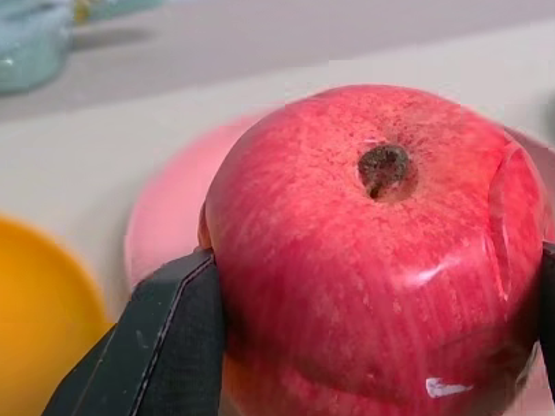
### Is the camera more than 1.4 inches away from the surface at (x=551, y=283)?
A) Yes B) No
A

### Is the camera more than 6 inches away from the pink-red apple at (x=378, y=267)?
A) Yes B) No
B

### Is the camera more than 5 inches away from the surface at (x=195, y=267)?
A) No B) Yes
A

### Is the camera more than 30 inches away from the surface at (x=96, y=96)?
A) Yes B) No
B

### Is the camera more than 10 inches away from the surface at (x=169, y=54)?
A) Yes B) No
A

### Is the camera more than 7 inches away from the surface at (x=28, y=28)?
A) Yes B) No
A

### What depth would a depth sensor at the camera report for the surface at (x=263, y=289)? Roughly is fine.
3 inches

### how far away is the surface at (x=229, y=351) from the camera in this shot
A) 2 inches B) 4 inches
B

